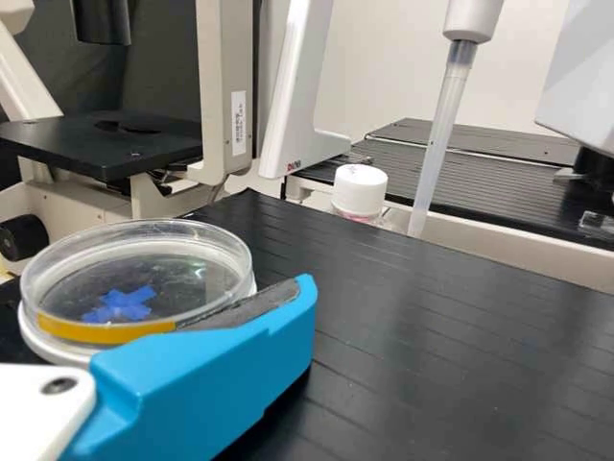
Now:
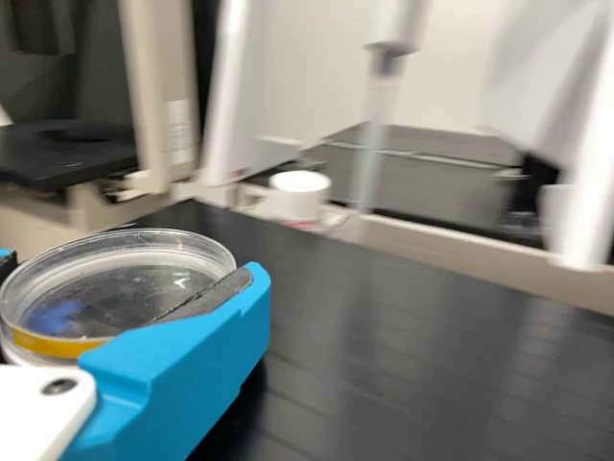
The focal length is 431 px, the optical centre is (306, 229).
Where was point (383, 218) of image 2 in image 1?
[441, 214]
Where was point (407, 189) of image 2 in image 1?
[462, 186]
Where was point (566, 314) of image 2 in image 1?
out of view
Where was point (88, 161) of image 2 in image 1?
[146, 151]
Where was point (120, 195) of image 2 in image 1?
[173, 186]
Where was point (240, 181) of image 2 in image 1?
[294, 174]
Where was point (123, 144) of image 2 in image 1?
[180, 135]
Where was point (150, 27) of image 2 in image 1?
[216, 16]
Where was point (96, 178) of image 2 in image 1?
[155, 168]
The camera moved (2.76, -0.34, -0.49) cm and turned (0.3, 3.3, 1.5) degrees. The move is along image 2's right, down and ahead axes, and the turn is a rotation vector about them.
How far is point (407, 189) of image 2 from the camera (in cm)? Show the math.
Match in image 1: (462, 186)
Lens distortion: small
Corrected for the turn = (462, 186) rotated by (-0.3, -3.3, -1.5) degrees = (433, 185)
Shift in x = 433 − 407 = 26 px
Pixels from centre = 433 − 306 = 127 px
Depth = (focal length × move right − pixels from centre × move ahead) / shift = (431 × 2.76 − 127 × (-0.49)) / 26 = (1189.56 − (-62.23)) / 26 = 1251.79 / 26 = 48.1 cm
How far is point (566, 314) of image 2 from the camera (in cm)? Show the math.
Match in image 1: out of view, so can't triangulate
Depth by eye ≈ 25.8 cm
